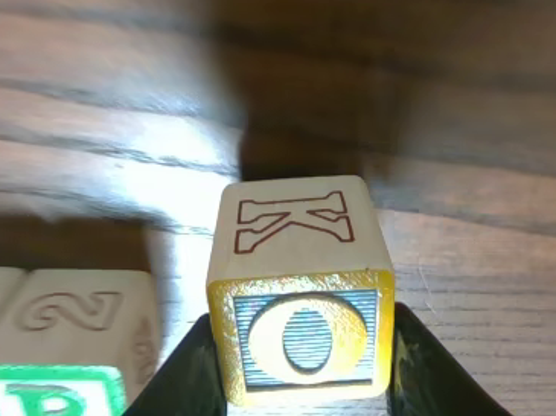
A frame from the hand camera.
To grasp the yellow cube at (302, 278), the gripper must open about 1.2 in.
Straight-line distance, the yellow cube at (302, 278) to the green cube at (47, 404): 2.5 in.
